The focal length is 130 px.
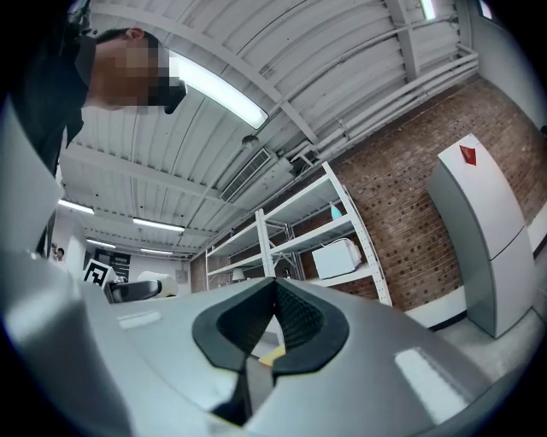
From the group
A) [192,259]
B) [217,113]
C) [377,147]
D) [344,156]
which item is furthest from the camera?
[192,259]

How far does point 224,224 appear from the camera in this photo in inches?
141.14

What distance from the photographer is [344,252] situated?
0.860 metres

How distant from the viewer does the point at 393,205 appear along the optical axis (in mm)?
1125

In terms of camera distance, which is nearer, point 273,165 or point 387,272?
point 387,272

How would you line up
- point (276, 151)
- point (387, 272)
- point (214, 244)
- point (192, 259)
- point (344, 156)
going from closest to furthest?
1. point (387, 272)
2. point (344, 156)
3. point (276, 151)
4. point (214, 244)
5. point (192, 259)

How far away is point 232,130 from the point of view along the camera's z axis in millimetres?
1414

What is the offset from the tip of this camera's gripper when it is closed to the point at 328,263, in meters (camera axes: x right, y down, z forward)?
(0.403, 0.333, 0.814)

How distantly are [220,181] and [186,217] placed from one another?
5.059 ft

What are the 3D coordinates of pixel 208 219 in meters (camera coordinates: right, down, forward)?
(-1.811, 0.164, 3.166)

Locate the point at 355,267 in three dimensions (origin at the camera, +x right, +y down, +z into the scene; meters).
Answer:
(0.570, 0.397, 0.820)

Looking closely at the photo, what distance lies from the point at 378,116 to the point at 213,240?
4.755m

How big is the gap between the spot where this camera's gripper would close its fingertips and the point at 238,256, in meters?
2.935

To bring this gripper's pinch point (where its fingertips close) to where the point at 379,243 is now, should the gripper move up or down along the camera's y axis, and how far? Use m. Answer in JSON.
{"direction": "down", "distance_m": 0.274}

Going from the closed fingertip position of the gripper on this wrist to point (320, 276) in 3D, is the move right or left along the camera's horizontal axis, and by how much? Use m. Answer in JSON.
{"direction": "right", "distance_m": 0.348}

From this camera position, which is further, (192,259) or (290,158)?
(192,259)

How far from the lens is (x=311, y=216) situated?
68.47 inches

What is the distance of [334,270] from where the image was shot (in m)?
0.876

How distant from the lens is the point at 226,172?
201.0cm

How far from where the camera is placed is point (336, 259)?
88.9 cm

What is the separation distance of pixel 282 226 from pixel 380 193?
1388 millimetres

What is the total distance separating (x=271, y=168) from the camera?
5.777 ft

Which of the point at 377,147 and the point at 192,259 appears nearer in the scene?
the point at 377,147

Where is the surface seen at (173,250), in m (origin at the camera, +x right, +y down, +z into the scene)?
(-3.901, 1.385, 3.938)

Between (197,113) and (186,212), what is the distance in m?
2.265

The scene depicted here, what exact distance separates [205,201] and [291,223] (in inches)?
74.04

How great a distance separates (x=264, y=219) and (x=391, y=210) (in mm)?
1455
